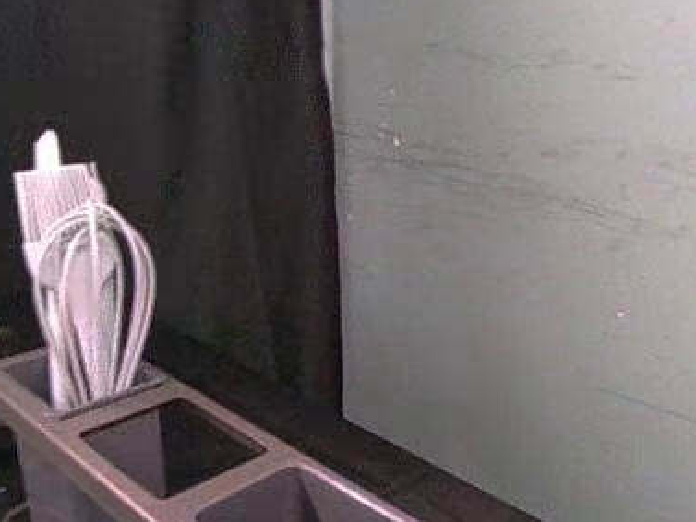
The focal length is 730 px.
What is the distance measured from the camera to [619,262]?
2.344 ft

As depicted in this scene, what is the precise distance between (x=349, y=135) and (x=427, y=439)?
0.423 meters

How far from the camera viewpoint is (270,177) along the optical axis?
0.968m

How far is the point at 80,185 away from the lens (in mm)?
327

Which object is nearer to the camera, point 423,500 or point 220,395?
point 423,500

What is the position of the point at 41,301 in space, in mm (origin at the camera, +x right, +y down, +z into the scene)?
(-133, 18, 331)

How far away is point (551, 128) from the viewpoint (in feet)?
2.433

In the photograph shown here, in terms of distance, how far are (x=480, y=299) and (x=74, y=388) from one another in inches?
23.22

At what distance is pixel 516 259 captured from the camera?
2.655 feet

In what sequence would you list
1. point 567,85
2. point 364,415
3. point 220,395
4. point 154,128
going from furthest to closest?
point 364,415 → point 154,128 → point 567,85 → point 220,395

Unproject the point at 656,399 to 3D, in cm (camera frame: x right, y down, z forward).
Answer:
(31.6, 14.2, 71.4)

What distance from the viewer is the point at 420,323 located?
3.087ft

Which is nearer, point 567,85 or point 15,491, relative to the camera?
point 15,491

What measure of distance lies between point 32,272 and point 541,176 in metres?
0.564

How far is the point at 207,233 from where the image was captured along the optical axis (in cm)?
98.2

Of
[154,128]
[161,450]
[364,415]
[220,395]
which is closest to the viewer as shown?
[161,450]

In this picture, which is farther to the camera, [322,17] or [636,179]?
[322,17]

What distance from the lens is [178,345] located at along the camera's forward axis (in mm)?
776

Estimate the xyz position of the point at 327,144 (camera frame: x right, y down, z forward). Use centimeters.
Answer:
(-2.5, -15.2, 97.0)

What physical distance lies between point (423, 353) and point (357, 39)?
1.340ft

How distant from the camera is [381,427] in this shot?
3.423ft

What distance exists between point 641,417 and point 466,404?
0.240m
